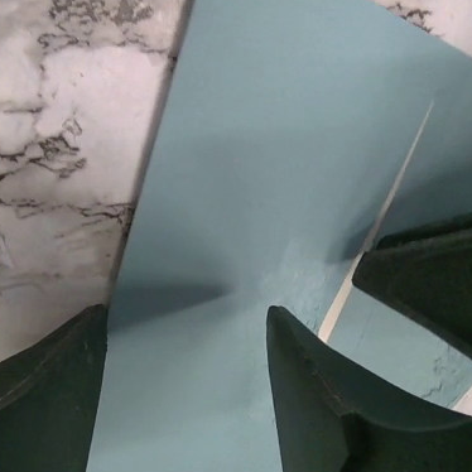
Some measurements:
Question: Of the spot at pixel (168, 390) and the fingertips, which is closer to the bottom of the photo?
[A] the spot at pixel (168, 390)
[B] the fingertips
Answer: A

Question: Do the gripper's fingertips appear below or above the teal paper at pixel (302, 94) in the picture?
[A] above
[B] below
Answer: B

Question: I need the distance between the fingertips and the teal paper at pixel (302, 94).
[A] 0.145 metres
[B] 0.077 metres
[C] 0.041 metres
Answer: B

